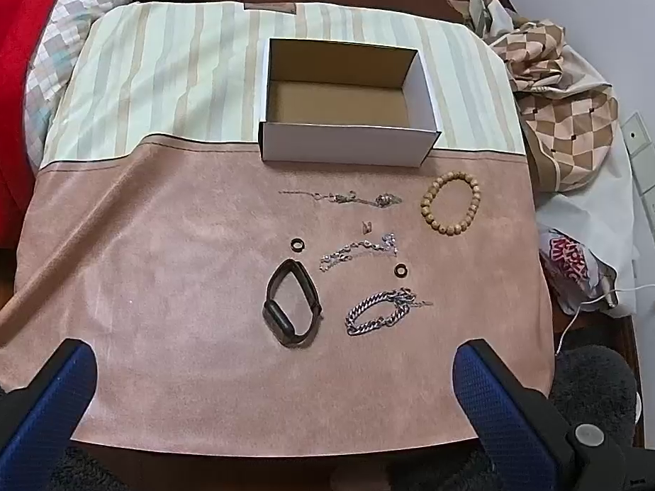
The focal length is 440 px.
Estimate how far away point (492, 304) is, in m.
0.41
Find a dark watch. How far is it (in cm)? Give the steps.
Position in the image: (282, 327)
Endpoints: (265, 319), (315, 288)
Apparent size = √((315 - 265)² + (319 - 288)²) = 59 px
Actual size ≈ 5.5 cm
Depth = focal length · actual size / apparent size = 440 · 5.5 / 59 = 41.0 cm
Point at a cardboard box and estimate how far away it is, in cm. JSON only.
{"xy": [333, 100], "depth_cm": 50.4}
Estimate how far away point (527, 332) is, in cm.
39.4
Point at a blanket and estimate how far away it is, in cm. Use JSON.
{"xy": [160, 224], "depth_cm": 43.3}
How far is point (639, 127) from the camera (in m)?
0.71
